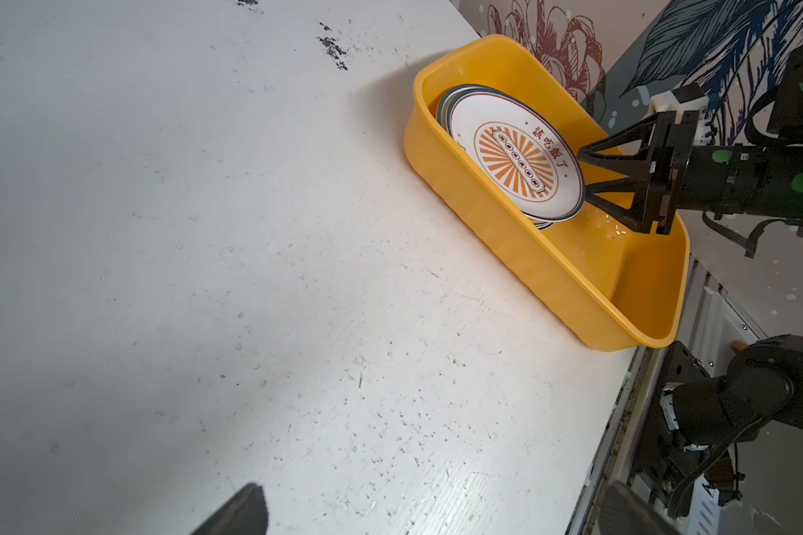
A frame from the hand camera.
Distance, please: fingertips to the mustard plastic bin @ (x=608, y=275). Reply in plain English.
I'd put it at 0.447 metres.

